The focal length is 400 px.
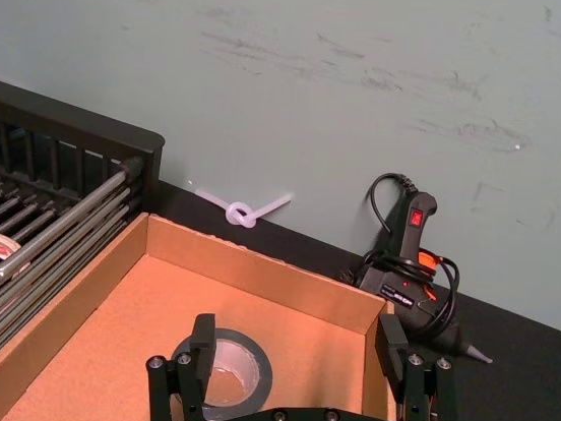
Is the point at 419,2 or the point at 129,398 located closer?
the point at 129,398

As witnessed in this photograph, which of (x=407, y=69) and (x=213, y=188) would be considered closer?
(x=407, y=69)

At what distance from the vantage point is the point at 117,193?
0.28 metres

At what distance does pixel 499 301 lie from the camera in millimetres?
372

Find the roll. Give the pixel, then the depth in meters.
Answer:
(221, 372), 0.257 meters

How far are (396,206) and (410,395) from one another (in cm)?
22.8

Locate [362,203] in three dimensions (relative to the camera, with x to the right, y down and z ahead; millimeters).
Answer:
(75, -6, 365)

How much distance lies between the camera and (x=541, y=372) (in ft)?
1.06

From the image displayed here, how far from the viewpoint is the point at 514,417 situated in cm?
28.1

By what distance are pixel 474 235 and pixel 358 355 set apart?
5.90 inches

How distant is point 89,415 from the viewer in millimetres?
217

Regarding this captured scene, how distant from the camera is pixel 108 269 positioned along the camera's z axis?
0.895ft

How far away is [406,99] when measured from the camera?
310 millimetres

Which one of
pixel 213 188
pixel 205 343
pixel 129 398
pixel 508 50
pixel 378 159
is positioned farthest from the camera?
pixel 213 188

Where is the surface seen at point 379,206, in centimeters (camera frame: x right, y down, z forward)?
(8.9, -0.3, 36.1)

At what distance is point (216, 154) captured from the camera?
388 mm

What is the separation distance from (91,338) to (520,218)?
335mm

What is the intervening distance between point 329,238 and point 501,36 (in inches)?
8.63
